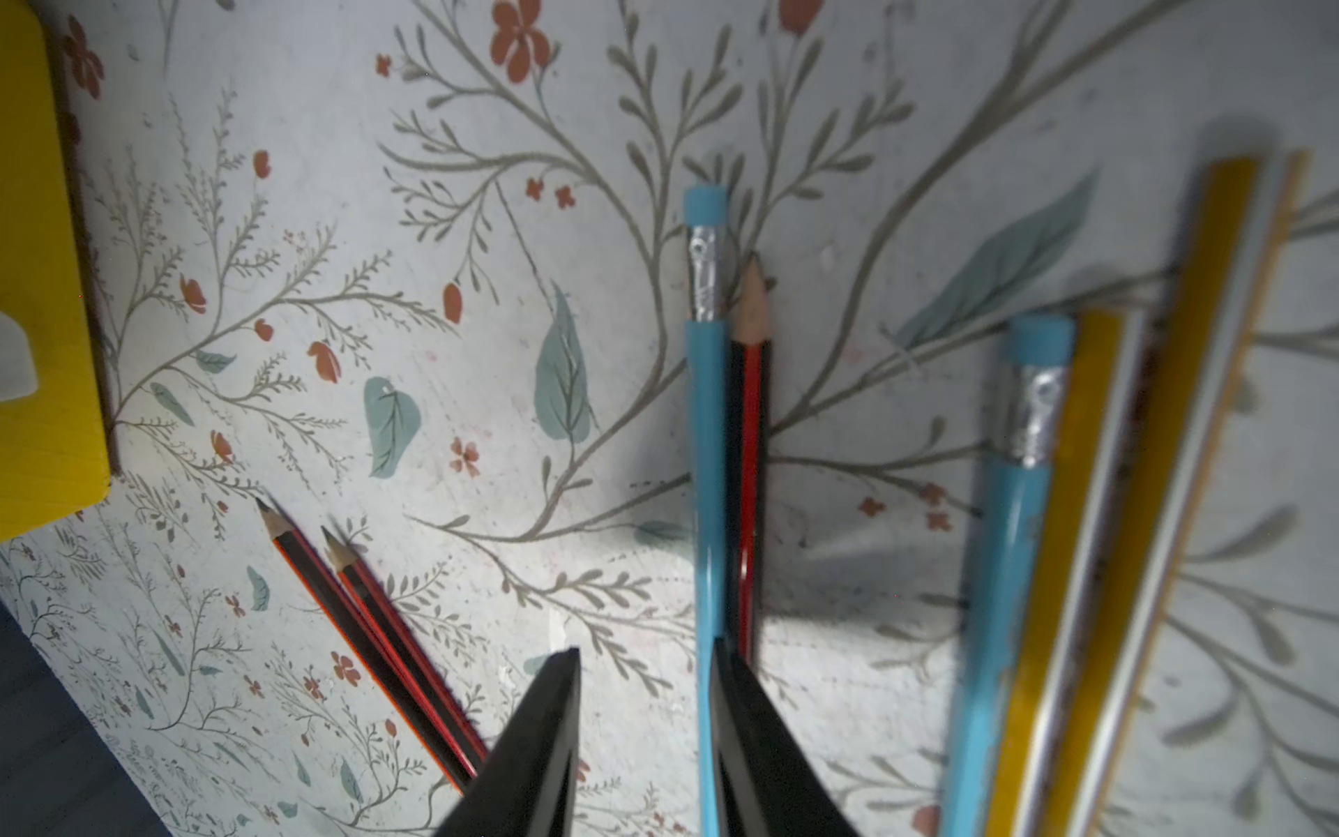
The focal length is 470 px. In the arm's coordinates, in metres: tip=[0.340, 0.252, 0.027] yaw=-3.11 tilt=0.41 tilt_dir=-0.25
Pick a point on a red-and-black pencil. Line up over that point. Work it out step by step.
Red-and-black pencil: pixel (346, 617)
Spot straight below the gripper: (683, 611)
Offset right in the image ≈ -0.124 m
Offset up in the image ≈ -0.042 m
Image right, in the arm's axes = (cos(yaw), sin(yaw)) = (cos(-3.11), sin(-3.11)) = (-1.000, -0.032)
Image up, in the arm's axes = (-sin(yaw), cos(yaw)) = (0.032, -1.000)
Move = offset right × image right + offset up × image up = -0.124 × (-1.000, -0.032) + (-0.042) × (0.032, -1.000) = (0.123, 0.046) m
New position = tip + move = (0.340, 0.252) + (0.123, 0.046) = (0.463, 0.298) m
Length of the move = √(0.123² + 0.046²) = 0.131 m
Already lined up (within 0.02 m)? 0.131 ≥ 0.02, so no
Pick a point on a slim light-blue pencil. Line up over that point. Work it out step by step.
Slim light-blue pencil: pixel (1039, 344)
Spot straight below the gripper: (683, 611)
Offset right in the image ≈ 0.051 m
Offset up in the image ≈ 0.066 m
Image right, in the arm's axes = (cos(yaw), sin(yaw)) = (cos(-3.11), sin(-3.11)) = (-1.000, -0.032)
Image up, in the arm's axes = (-sin(yaw), cos(yaw)) = (0.032, -1.000)
Move = offset right × image right + offset up × image up = 0.051 × (-1.000, -0.032) + 0.066 × (0.032, -1.000) = (-0.049, -0.068) m
New position = tip + move = (0.340, 0.252) + (-0.049, -0.068) = (0.291, 0.184) m
Length of the move = √((-0.049)² + (-0.068)²) = 0.084 m
Already lined up (within 0.02 m)? 0.084 ≥ 0.02, so no
